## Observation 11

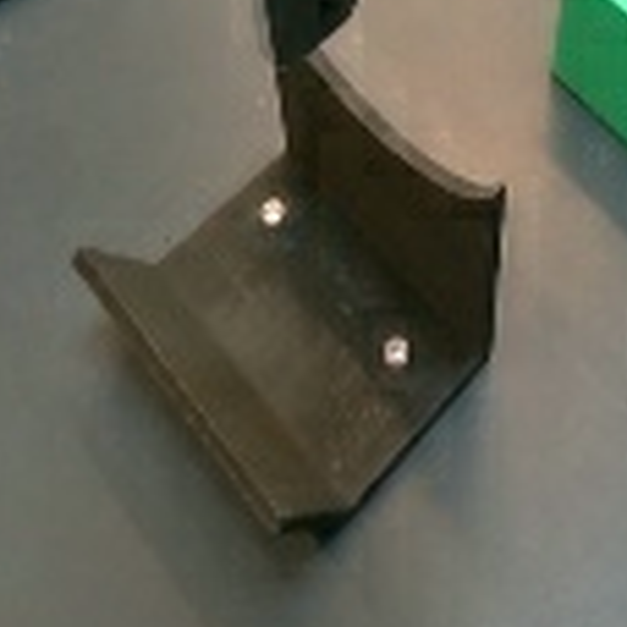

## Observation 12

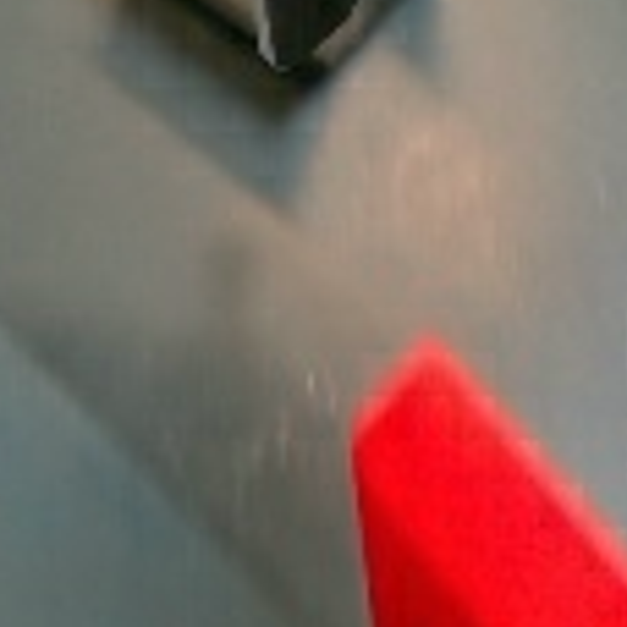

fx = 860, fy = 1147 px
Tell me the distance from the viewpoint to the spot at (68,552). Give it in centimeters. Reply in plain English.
The distance between the lens and the spot at (68,552) is 23.4 centimetres.
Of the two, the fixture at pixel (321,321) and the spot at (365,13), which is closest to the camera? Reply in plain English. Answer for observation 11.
Of the fixture at pixel (321,321) and the spot at (365,13), the camera is closer to the fixture at pixel (321,321).
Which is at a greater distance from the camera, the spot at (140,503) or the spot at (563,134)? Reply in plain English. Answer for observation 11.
Of the spot at (140,503) and the spot at (563,134), the more remote from the camera is the spot at (563,134).
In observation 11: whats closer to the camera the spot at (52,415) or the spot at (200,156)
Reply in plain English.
For the spot at (52,415) versus the spot at (200,156), closer to the camera is the spot at (52,415).
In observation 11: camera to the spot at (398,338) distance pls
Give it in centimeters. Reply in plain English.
The depth of the spot at (398,338) is 33.8 centimetres.
